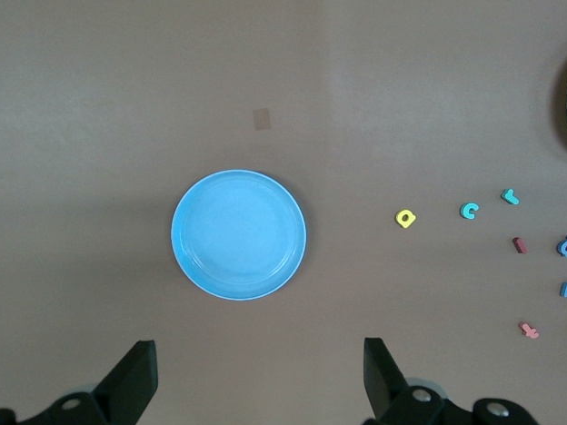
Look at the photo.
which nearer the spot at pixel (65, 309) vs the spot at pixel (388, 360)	The spot at pixel (388, 360)
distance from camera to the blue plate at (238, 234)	0.535 m
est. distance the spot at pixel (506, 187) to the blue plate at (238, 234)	0.418 m
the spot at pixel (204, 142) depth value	0.517 m
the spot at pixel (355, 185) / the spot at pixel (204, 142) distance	0.233 m
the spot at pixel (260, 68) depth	0.501 m
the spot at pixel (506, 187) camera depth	0.537 m
